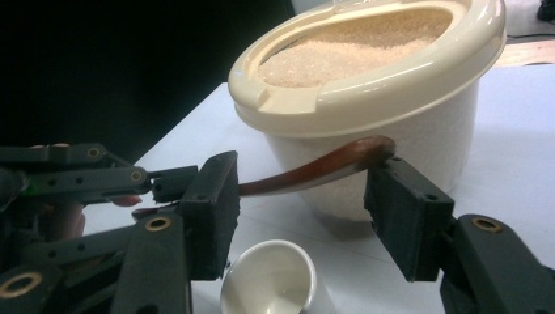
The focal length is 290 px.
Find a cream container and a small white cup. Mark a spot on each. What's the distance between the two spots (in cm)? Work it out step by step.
Cream container: pixel (403, 97), depth ~ 14.9 cm
Small white cup: pixel (272, 284), depth ~ 21.6 cm
Gap in the image plane ~ 14.6 cm
Depth gap = 21.6 - 14.9 = 6.7 cm
Total distance = sqrt(gap in the image plane**2 + depth gap**2) = sqrt(14.6**2 + 6.7**2) = 16.1 cm
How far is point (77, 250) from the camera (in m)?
0.120
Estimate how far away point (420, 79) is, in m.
0.147
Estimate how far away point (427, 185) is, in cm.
7.9
